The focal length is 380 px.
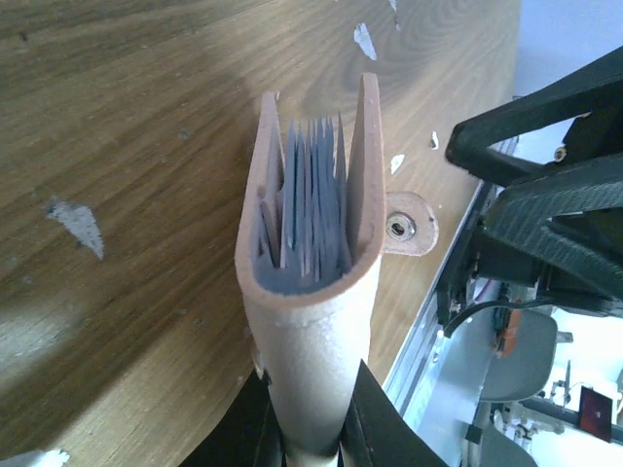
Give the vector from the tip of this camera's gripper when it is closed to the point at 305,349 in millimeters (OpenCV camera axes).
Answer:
(-1, -20, -45)

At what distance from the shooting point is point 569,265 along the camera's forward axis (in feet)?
0.385

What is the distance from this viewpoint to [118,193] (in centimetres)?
8.4

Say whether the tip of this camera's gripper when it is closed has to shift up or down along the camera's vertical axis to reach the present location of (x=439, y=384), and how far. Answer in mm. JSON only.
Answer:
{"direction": "down", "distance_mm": 128}

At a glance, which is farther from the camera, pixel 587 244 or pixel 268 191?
pixel 587 244

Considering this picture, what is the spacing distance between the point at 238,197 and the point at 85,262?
1.83 inches

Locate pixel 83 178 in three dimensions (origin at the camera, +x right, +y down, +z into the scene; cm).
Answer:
(-4.6, -1.2, 7.7)

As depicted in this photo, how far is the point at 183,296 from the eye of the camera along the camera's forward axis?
104 millimetres

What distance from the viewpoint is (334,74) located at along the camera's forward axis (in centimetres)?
14.6

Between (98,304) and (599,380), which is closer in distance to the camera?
(98,304)

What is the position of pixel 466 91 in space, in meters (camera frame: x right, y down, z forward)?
(0.129, -0.120, 0.312)

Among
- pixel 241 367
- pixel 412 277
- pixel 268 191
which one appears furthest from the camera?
pixel 412 277

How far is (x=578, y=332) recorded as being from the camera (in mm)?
3450

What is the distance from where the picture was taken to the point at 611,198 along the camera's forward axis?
10.0 cm

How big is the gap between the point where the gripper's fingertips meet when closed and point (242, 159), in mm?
64

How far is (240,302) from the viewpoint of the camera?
124 mm

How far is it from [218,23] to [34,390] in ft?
0.310

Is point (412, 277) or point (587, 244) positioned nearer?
point (587, 244)

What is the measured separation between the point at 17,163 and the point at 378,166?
64 millimetres

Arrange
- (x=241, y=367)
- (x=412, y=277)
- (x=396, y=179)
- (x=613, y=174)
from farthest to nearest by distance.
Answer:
(x=412, y=277) → (x=396, y=179) → (x=241, y=367) → (x=613, y=174)

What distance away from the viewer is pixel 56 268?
0.076 m

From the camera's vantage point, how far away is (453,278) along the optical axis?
0.345 metres

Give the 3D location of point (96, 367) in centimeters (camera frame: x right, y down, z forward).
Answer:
(-4.9, 3.0, 8.6)

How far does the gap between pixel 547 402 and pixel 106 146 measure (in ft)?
12.659

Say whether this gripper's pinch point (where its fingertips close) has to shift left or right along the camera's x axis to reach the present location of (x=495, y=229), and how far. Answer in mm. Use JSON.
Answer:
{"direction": "right", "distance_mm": 53}

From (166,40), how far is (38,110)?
0.033 metres
